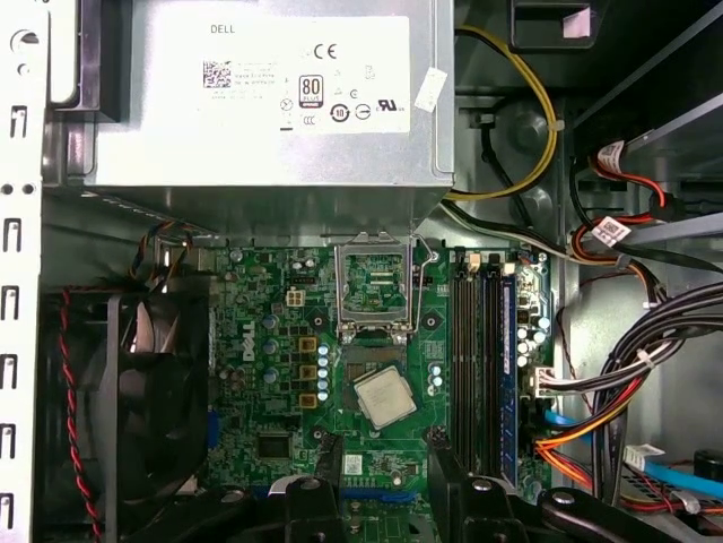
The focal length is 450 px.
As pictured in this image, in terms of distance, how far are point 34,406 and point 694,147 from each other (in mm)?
308

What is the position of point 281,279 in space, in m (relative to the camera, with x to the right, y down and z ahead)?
(-0.054, 0.002, 0.301)

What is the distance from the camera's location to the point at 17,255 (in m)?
0.144

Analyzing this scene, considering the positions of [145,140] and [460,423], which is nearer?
[145,140]

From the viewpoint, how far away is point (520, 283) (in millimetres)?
298

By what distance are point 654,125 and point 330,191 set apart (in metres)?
0.172

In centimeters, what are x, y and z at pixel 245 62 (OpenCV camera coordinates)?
(-4.2, -7.8, 16.1)

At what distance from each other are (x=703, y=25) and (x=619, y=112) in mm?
63

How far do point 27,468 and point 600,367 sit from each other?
32.2cm

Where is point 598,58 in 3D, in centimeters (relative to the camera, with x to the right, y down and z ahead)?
(13.0, -12.0, 24.3)

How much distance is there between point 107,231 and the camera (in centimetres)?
21.1

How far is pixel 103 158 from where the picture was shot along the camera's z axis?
0.161 meters

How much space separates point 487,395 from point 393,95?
0.209m

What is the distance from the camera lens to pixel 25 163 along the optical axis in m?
0.145

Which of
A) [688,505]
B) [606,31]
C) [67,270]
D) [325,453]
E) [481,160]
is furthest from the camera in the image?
[481,160]

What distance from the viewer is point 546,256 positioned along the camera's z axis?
29.8 cm

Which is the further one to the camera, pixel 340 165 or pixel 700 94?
pixel 700 94

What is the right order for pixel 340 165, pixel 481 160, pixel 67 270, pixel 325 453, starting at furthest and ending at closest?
pixel 481 160
pixel 67 270
pixel 340 165
pixel 325 453

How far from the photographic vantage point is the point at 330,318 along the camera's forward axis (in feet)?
0.986

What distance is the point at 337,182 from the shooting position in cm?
16.0

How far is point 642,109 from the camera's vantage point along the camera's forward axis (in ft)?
0.757

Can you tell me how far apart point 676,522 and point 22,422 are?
30.9 centimetres

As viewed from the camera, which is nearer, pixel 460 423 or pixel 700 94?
pixel 700 94
